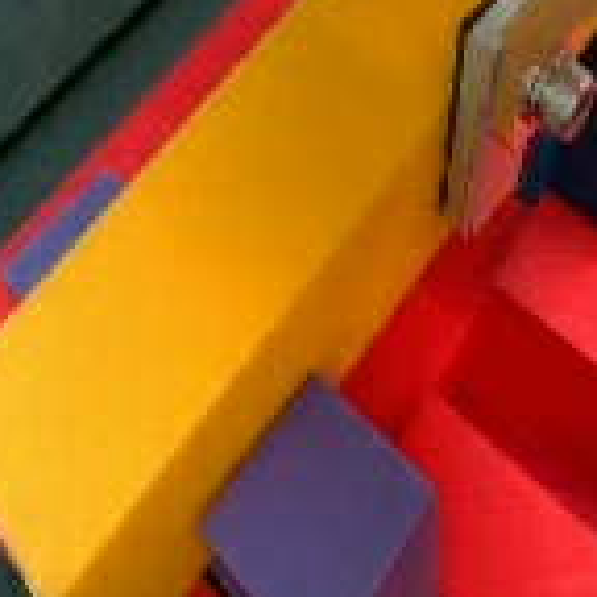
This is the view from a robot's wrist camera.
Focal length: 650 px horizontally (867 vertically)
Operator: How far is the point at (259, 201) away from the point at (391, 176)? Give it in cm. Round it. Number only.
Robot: 2
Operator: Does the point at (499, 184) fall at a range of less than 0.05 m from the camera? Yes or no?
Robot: No
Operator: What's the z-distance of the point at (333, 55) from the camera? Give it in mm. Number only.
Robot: 122
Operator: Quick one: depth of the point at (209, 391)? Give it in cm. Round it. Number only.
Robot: 10
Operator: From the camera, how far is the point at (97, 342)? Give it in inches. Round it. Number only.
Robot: 4
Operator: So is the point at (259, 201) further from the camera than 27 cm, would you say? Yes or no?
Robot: No
